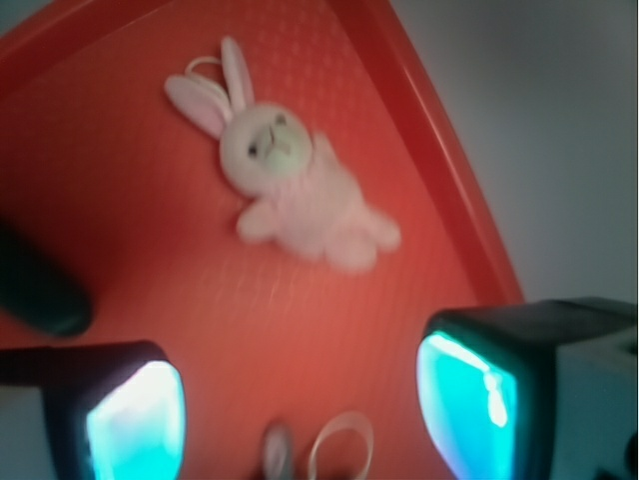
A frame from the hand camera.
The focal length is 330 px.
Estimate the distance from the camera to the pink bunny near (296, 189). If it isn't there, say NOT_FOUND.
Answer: 123 mm
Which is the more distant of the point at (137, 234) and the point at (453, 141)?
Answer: the point at (453, 141)
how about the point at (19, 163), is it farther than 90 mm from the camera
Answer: yes
